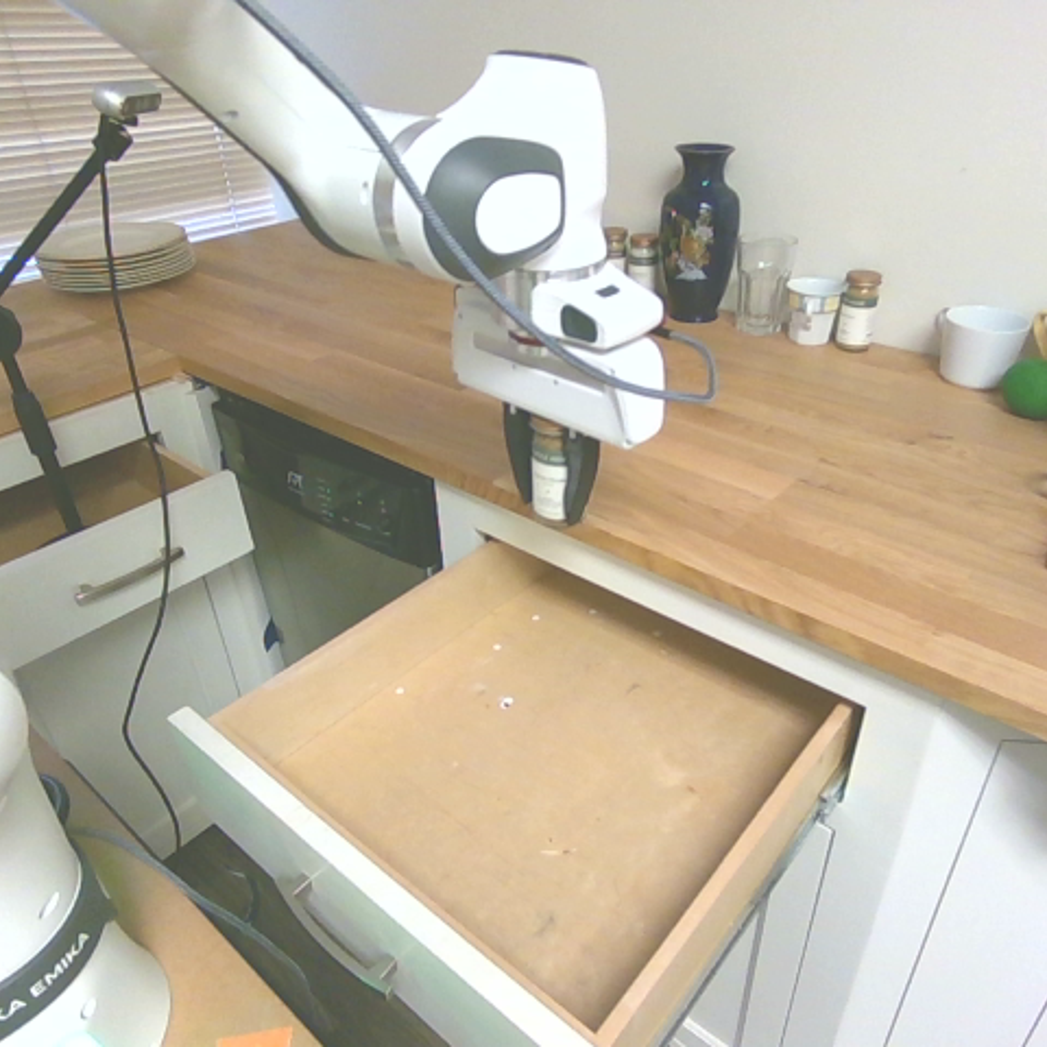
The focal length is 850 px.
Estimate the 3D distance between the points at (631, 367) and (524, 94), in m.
0.183
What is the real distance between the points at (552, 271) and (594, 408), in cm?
10.2
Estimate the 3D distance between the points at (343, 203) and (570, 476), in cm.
26.5
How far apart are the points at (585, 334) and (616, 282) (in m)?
0.063
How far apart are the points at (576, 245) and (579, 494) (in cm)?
20.3
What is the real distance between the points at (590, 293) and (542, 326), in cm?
4.0
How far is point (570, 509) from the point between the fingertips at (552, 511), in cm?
3.8
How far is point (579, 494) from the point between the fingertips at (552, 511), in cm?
4.7
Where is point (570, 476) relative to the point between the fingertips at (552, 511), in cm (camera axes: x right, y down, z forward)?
1.4, -2.7, -5.3
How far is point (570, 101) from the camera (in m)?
0.532
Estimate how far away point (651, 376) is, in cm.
60.3
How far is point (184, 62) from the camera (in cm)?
44.2
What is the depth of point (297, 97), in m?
0.518
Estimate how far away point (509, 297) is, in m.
0.600
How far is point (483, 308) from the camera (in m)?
0.670
